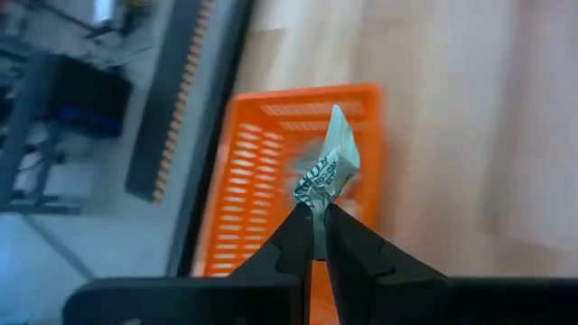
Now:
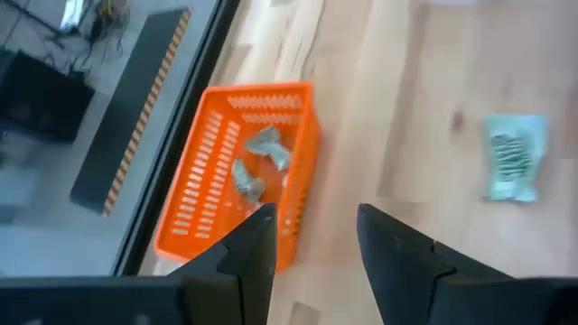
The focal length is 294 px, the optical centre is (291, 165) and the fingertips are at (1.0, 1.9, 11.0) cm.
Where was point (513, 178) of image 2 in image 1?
out of view
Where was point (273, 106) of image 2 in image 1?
[324, 113]
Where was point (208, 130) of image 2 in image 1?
[244, 140]
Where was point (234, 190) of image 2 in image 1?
[284, 203]
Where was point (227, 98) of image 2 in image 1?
[262, 105]
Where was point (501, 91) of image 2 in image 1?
out of view
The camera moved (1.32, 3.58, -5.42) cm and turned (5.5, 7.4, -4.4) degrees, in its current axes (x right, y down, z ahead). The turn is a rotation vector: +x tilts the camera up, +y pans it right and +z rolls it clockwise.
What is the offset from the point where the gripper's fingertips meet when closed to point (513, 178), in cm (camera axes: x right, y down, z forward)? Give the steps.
Same point in image 1: out of view, so can't triangulate
Depth by eye ≈ 18.6 cm
Right of the camera ≈ 14.2 cm
Down from the camera ≈ 0.8 cm
From the fingertips = (right, down, depth) - fingertips = (14.2, 0.8, 18.6) - (1.0, 1.9, 11.0) = (13.2, -1.1, 7.6) cm
Between the fingers? no
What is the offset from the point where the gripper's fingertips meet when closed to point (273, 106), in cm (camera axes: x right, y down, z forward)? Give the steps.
Same point in image 1: (324, 113)
Lens distortion: small
Without the rotation = (324, 113) rotated by (-5.5, -7.4, 4.4) degrees = (288, 143)
Shift in y = 143 - 106 = 37 px
Pixels from centre = 143 - 165 = -22 px
Depth = (focal length × move down - pixels from centre × move ahead) / shift = (294 × 3.58 - (-22) × (-5.42)) / 37 = (1052.52 - 119.24) / 37 = 933.28 / 37 = 25.2 cm
Right of the camera = (x - centre x) × depth / focal length = (273 - 291) × 25.2 / 294 = -1.5 cm
Down from the camera = (y - centre y) × depth / focal length = (106 - 165) × 25.2 / 294 = -5.1 cm
From the fingertips = (right, down, depth) - fingertips = (-1.5, -5.1, 25.2) - (1.0, 1.9, 11.0) = (-2.5, -7.0, 14.2) cm
Between the fingers? no
